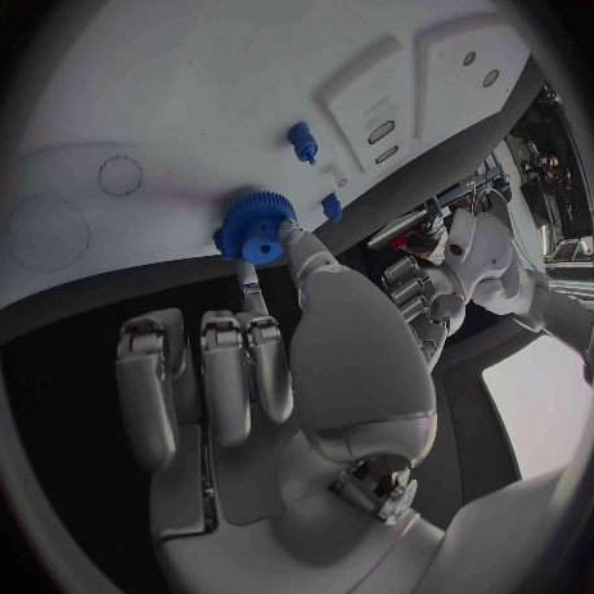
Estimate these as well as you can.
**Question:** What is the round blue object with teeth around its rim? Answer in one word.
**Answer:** Gear

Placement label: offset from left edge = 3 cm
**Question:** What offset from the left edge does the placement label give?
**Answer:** The label gives an offset of 3 cm from the left edge.

**Question:** How much distance separates the camera from point (352, 194)? Report lengths in centimetres.
**Answer:** Point (352, 194) sits about 20.6 centimeters away.

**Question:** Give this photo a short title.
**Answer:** Robot hand gripping a blue gear

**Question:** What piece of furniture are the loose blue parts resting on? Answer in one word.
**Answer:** Table

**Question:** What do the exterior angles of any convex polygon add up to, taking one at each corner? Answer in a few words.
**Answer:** 360 degrees

**Question:** Say the depth of the small blue peg at pixel (301, 140). Report lengths in centimetres.
**Answer:** 8.5 centimeters from the camera.

